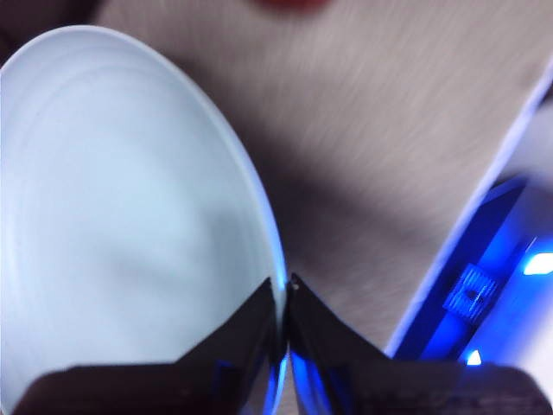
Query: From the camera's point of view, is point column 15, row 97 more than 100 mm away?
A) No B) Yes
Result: B
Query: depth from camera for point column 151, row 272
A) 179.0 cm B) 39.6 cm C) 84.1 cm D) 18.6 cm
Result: D
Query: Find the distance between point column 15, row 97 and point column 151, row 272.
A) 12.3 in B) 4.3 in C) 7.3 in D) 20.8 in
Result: B
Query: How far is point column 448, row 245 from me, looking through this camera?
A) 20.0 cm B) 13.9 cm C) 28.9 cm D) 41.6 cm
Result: A
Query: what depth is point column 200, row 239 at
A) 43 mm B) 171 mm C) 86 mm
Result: B
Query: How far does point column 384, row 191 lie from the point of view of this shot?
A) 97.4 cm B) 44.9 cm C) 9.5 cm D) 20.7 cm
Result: D
